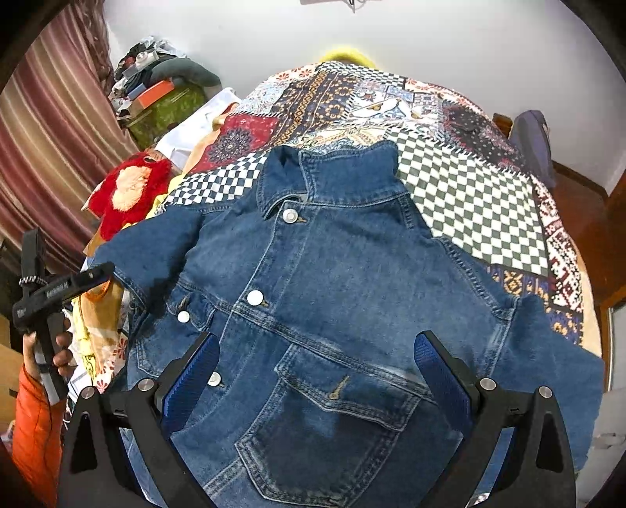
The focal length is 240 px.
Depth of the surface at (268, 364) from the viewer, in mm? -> 223
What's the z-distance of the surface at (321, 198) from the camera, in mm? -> 268
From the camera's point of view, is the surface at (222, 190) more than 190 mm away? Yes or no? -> yes
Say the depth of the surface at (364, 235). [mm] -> 249
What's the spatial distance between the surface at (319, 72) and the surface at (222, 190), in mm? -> 431
